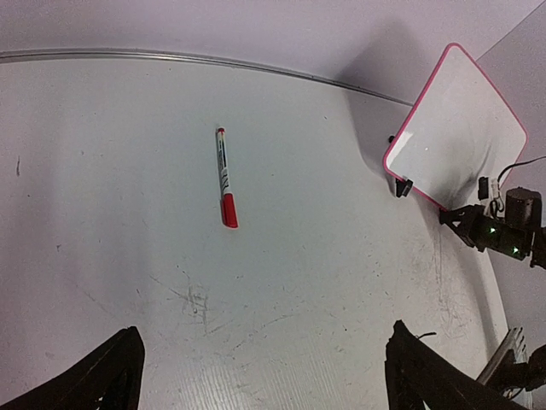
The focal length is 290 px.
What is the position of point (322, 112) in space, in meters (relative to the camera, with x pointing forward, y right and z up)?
(0.520, 0.107, 0.163)

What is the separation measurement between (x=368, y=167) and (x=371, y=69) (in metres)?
0.275

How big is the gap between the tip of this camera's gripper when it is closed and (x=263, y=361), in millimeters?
230

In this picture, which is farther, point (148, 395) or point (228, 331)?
point (228, 331)

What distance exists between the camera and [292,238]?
1.218 ft

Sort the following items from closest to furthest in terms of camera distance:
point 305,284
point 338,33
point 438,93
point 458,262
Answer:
point 305,284 → point 438,93 → point 338,33 → point 458,262

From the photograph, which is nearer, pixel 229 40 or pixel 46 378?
pixel 46 378

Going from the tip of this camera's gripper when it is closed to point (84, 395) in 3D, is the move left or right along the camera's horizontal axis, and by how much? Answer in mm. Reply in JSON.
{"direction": "left", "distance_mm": 50}

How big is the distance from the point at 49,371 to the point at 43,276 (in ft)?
0.309

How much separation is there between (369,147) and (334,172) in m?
0.136

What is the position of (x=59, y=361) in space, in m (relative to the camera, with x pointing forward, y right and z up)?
(0.197, -0.195, -0.153)

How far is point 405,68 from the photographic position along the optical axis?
62.5cm

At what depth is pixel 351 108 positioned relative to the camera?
57.6cm

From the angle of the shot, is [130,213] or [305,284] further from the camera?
[305,284]

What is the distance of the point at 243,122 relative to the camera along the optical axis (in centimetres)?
42.0

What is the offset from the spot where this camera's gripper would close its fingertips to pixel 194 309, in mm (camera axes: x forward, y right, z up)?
(187, -74, -62)

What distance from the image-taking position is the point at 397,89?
2.277 feet

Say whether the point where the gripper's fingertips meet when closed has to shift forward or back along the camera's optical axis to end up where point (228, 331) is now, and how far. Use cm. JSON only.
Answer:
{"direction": "forward", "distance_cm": 19.2}

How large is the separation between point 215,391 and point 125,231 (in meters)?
0.192

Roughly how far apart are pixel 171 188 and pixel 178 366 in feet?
0.648

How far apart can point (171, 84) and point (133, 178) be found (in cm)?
16.8

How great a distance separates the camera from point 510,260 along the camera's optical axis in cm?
57.8

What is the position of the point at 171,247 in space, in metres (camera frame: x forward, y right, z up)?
(0.298, -0.102, -0.051)

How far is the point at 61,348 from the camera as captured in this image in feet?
0.668

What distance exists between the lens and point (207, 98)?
41.2 centimetres

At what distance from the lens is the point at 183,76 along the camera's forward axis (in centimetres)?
41.0

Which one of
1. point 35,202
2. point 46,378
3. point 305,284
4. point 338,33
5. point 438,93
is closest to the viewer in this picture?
point 46,378
